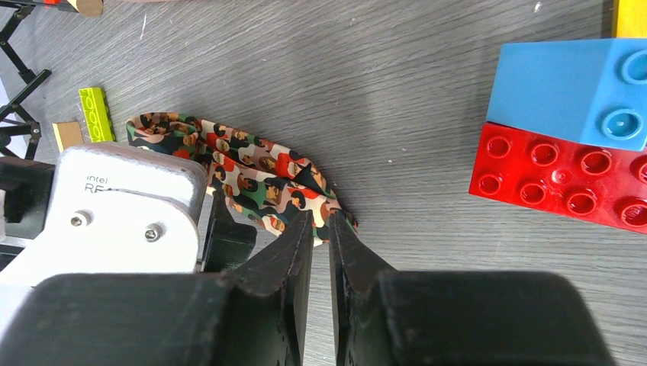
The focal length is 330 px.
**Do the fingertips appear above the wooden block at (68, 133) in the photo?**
No.

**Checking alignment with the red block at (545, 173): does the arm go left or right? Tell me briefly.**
Right for the red block at (545, 173).

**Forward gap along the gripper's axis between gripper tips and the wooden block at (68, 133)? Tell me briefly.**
The wooden block at (68, 133): 23.0 centimeters.

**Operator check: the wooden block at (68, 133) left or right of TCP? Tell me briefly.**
Left, I think.

